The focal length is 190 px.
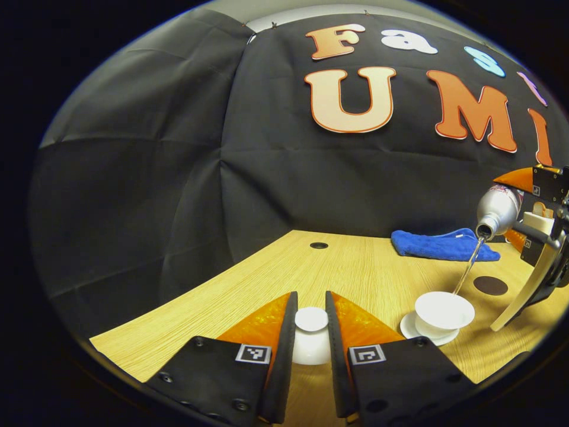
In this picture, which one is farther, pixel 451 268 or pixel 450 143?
pixel 450 143

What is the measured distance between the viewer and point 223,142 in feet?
2.110

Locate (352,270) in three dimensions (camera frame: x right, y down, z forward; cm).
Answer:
(15.1, 14.8, 39.3)

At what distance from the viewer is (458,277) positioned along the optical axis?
0.269 meters

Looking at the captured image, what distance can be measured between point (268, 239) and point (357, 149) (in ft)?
1.617

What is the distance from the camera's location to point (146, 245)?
40.1cm

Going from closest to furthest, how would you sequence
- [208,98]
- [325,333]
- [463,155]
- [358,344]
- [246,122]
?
[358,344] < [325,333] < [463,155] < [208,98] < [246,122]

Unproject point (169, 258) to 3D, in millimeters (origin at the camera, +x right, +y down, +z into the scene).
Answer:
(-336, 143, 463)

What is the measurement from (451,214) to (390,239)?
0.252 metres

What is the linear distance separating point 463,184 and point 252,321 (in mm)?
688

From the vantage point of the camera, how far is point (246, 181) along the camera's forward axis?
675 mm

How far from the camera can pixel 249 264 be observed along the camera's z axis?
42.3 centimetres

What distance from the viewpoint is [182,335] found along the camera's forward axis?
0.166 metres

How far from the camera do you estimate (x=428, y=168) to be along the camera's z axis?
1.477ft

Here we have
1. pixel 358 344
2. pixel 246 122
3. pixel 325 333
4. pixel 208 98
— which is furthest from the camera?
pixel 246 122

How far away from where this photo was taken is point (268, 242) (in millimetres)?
729

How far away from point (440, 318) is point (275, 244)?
1.663 ft

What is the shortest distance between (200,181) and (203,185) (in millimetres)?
22

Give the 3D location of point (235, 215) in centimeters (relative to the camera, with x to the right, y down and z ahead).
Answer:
(-18.7, 0.8, 70.7)

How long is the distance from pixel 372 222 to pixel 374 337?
0.584 meters

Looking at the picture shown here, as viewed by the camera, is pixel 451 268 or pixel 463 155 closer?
pixel 451 268

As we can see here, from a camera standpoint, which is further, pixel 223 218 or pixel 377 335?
pixel 223 218

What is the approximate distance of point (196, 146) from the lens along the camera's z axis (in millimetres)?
529
